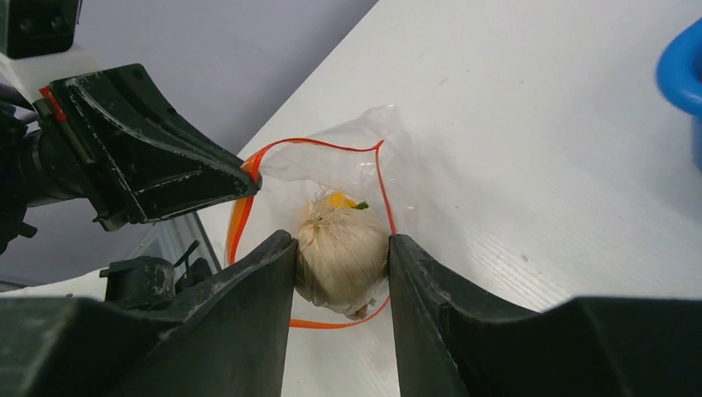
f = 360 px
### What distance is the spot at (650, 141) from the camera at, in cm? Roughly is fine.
Depth: 33 cm.

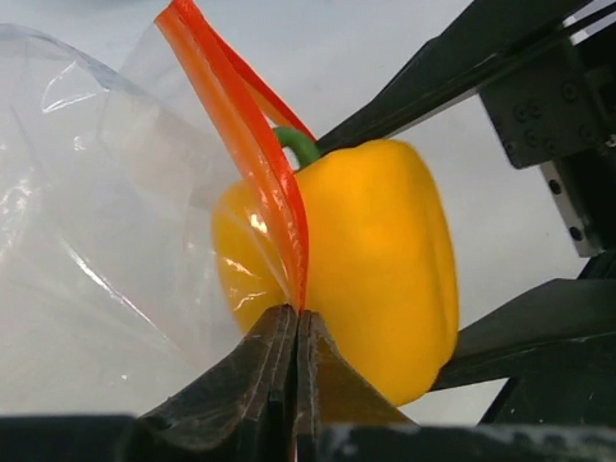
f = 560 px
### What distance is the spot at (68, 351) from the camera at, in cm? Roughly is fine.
Depth: 31 cm.

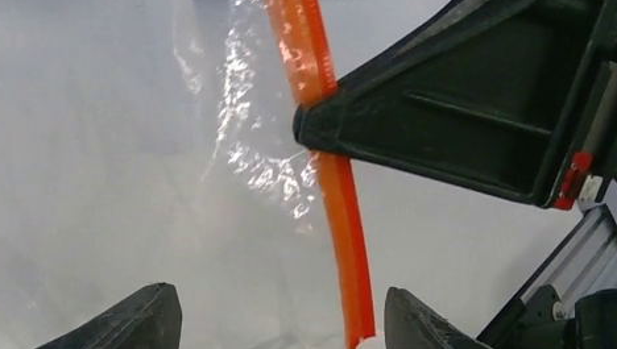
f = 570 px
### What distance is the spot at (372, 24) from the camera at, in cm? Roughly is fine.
Depth: 63 cm.

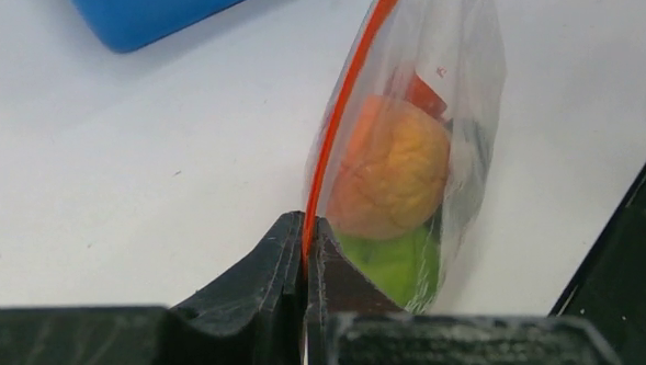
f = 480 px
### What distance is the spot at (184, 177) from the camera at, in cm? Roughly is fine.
Depth: 41 cm.

